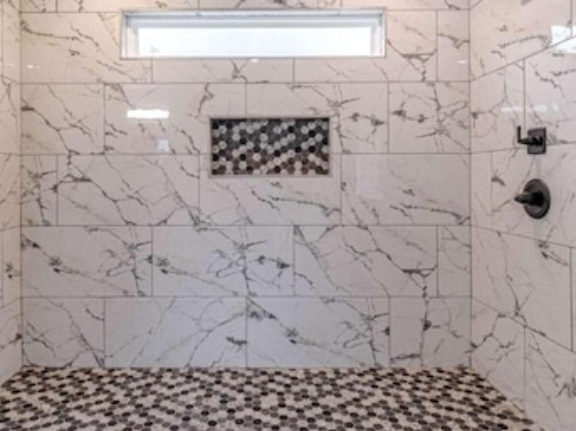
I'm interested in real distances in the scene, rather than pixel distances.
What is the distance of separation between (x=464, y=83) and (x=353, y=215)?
910 mm

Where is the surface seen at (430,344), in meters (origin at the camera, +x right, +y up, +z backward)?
(0.72, -0.66, -2.32)

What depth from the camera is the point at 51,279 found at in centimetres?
209

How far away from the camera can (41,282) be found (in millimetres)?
2081

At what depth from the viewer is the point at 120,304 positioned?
84.0 inches

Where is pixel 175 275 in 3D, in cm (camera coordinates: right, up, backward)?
(-61, -31, -215)

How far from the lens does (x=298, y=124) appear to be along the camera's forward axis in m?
2.21

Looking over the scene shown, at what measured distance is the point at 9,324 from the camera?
197 centimetres

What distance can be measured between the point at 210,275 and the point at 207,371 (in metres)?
0.49

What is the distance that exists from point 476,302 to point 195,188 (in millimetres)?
1563

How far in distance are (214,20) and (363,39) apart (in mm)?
824

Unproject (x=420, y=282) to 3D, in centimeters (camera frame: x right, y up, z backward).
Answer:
(67, -33, -229)

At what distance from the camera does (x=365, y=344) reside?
228 cm

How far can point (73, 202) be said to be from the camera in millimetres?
2060

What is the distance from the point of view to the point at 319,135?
7.30 ft

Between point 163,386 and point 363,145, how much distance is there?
1.57 m

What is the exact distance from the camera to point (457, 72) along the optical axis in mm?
2225

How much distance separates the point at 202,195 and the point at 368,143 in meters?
0.92
